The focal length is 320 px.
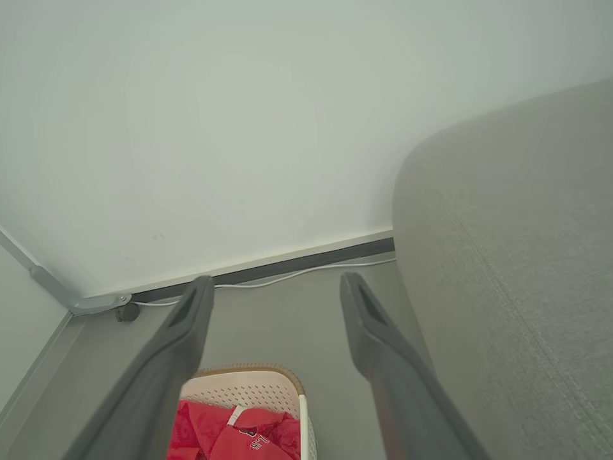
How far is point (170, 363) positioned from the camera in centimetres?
7.2

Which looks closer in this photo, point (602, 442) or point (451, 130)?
point (602, 442)

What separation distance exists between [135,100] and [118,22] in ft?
0.414

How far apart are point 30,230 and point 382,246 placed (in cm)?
92.2

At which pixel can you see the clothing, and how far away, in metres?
[222,435], 0.475 metres

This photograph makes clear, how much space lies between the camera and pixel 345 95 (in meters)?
0.613

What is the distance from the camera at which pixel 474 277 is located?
0.989 feet

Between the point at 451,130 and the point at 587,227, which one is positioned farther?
the point at 451,130

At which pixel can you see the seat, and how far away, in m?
[554, 256], 0.258 m

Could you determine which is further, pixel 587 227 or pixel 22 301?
pixel 22 301

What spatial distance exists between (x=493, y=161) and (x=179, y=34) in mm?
520

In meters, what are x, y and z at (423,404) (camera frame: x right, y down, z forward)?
(0.024, 0.035, 0.064)

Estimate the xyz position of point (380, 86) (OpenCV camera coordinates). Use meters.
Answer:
(0.131, -0.258, 0.607)

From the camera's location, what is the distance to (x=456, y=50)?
1.889 feet

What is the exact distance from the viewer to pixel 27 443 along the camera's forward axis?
24.78 inches

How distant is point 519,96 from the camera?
0.626 meters

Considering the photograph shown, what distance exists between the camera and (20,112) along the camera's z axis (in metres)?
0.592

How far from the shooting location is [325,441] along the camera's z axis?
1.663 feet

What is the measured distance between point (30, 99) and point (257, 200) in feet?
1.634
